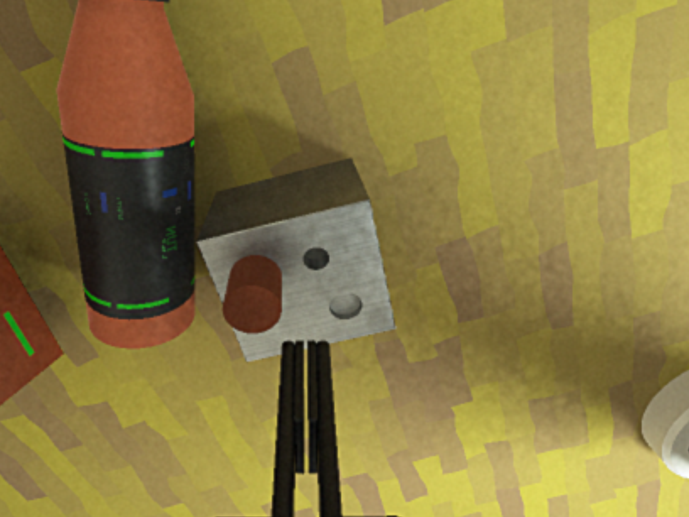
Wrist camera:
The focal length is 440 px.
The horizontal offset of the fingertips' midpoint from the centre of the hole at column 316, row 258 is 1.4 cm.
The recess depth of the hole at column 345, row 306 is 0.3 cm.
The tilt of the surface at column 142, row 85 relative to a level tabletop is 36°.
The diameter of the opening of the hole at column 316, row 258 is 1.0 cm.
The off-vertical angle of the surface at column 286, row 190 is 0°.
